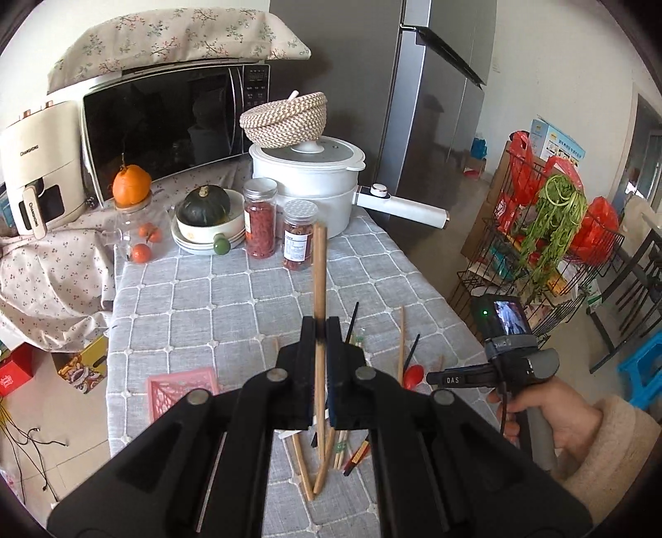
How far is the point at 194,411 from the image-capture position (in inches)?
2.10

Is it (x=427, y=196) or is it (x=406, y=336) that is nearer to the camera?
(x=406, y=336)

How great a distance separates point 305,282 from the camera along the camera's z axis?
0.454 metres

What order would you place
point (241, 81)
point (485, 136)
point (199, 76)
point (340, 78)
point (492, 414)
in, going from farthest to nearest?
point (485, 136) > point (340, 78) > point (241, 81) > point (199, 76) > point (492, 414)

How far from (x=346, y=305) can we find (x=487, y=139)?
8.631 feet

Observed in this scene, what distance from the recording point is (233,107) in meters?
0.502

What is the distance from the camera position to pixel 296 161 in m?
0.432

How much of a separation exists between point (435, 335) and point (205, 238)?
441 millimetres

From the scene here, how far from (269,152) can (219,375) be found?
395mm

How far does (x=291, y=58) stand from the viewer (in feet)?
1.539

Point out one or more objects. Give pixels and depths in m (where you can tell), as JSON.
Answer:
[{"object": "pink perforated basket", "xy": [182, 391]}, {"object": "white pot", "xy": [310, 182], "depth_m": 0.428}, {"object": "wooden chopstick", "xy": [320, 282]}, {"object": "squash", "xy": [207, 215], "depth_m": 0.442}]

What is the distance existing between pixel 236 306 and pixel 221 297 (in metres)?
0.033

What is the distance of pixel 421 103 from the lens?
491 millimetres

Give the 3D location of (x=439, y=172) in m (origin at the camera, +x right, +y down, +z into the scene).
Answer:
(0.443, -0.327, 0.831)

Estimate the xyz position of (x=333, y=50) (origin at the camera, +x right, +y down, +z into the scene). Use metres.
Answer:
(0.039, -0.585, 0.529)

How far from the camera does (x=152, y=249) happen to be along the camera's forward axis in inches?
18.07

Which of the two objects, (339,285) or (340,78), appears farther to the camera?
(340,78)

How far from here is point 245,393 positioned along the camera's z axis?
0.064 meters
